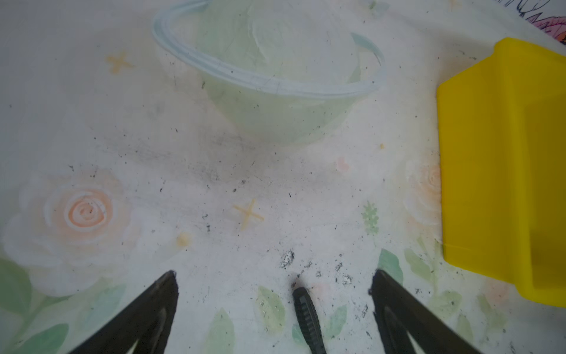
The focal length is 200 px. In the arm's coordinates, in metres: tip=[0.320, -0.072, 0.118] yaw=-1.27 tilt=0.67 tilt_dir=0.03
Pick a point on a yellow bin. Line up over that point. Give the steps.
Yellow bin: pixel (502, 103)
Spot straight below the gripper: (252, 246)
Gap right in the image ≈ 0.237 m
Gap up in the image ≈ 0.130 m
Image right, in the arm's axes = (cos(yaw), sin(yaw)) = (cos(-1.27), sin(-1.27)) = (0.296, -0.955)
Image up, in the arm's axes = (-sin(yaw), cos(yaw)) = (0.955, 0.296)
Move = gap right × image right + gap up × image up = 0.237 × (0.296, -0.955) + 0.130 × (0.955, 0.296) = (0.194, -0.188) m
New position = tip + move = (0.320, -0.072) + (0.194, -0.188) = (0.514, -0.260) m
Length of the move = √(0.194² + (-0.188)²) = 0.270 m
Lined up already (within 0.02 m)? 0.270 ≥ 0.02, so no
